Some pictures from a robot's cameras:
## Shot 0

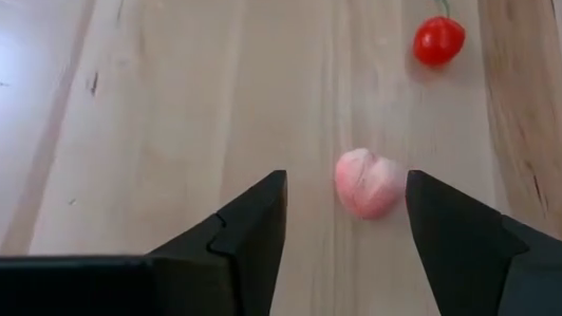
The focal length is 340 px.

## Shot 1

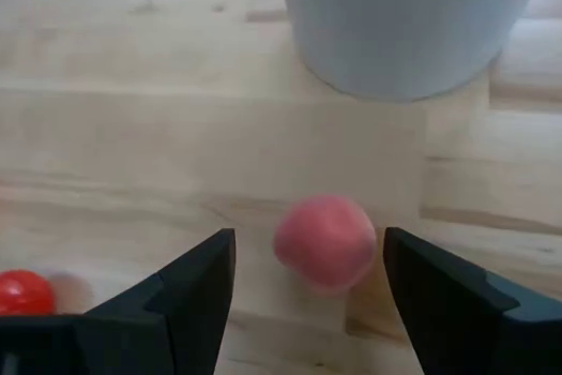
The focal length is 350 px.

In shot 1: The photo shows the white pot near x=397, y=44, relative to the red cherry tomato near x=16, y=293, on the right.
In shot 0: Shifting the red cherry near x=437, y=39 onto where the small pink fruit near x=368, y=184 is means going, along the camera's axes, 39 mm left, 68 mm down and 27 mm back.
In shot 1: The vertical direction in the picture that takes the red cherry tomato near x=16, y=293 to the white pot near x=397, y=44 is up.
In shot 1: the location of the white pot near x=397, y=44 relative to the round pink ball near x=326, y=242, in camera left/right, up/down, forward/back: 25 mm right, 63 mm up and 13 mm forward
